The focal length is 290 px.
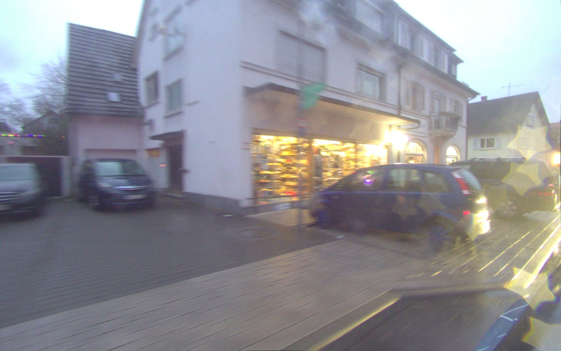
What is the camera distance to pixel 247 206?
28.6ft

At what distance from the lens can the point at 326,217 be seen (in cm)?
709

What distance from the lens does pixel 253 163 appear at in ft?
35.0

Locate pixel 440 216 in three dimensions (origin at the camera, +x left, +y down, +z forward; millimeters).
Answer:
(-3167, 825, 5610)

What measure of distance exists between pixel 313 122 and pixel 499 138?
3297 centimetres

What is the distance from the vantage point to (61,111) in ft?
50.1

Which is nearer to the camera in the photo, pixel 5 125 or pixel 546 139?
pixel 5 125

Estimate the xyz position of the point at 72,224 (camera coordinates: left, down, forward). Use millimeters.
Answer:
(4866, 1200, 6896)

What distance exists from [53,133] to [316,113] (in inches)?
621

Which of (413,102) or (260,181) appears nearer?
(260,181)

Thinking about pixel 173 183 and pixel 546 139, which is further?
pixel 546 139

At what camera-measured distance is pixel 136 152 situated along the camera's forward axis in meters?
15.7

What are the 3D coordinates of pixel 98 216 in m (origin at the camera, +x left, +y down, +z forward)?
(4.92, 1.19, 8.00)

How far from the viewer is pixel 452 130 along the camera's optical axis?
18.5 m

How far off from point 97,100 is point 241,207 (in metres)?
10.8

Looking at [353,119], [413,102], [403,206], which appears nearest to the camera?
[403,206]

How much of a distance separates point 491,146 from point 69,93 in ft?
133

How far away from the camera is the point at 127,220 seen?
25.2ft

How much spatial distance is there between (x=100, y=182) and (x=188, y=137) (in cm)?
366

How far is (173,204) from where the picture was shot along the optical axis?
34.2 feet

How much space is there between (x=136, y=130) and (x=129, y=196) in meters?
7.97

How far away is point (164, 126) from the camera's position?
43.5ft

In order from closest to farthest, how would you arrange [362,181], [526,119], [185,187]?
[362,181] → [185,187] → [526,119]
